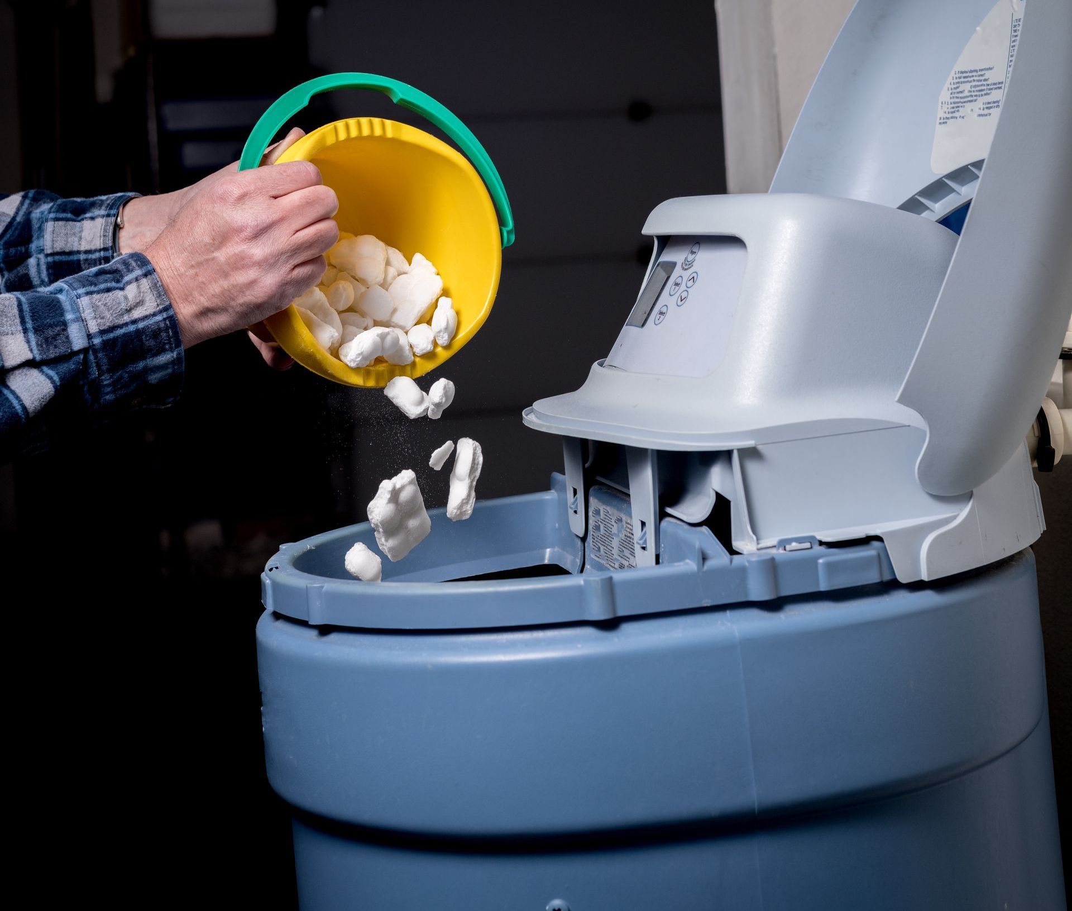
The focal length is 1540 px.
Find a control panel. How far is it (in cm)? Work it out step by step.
Position in the image: (684, 309)
Endpoints: (642, 372), (730, 237)
Size in the image = √((730 − 642)² + (372 − 237)²) = 161 px
Actual size ≈ 9.8 cm
Depth = focal length × actual size / size in the image = 1540 × 9.8 / 161 = 93.7 cm
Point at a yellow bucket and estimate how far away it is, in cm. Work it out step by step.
Position in the image: (400, 208)
Endpoints: (350, 73), (449, 356)
Size in the image = √((449 − 350)² + (356 − 73)²) = 300 px
Actual size ≈ 19.3 cm
Depth = focal length × actual size / size in the image = 1540 × 19.3 / 300 = 99.1 cm
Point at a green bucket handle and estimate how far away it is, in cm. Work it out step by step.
Position in the image: (397, 96)
Endpoints: (277, 99), (497, 172)
Size in the image = √((497 − 277)² + (172 − 99)²) = 232 px
Actual size ≈ 14.0 cm
Depth = focal length × actual size / size in the image = 1540 × 14.0 / 232 = 92.9 cm
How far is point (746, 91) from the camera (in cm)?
151.8
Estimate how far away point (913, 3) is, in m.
1.02
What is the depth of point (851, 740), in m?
0.81
